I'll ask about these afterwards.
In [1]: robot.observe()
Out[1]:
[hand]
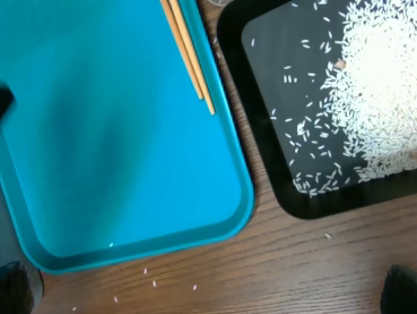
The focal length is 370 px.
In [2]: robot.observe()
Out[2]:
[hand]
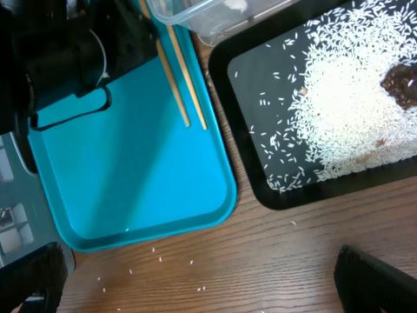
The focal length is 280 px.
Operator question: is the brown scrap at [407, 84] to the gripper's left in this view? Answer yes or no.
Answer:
No.
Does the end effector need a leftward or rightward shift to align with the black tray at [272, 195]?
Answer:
Right, judging by the image.
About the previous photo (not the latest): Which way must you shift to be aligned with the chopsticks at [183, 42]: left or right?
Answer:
left
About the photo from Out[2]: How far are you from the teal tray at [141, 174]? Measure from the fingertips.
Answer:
Something like 30.8 centimeters.
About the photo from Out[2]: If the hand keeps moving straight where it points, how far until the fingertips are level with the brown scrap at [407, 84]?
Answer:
Roughly 18.8 centimeters ahead of the tips.
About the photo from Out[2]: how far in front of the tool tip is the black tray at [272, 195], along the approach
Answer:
About 20.7 centimeters along the axis.
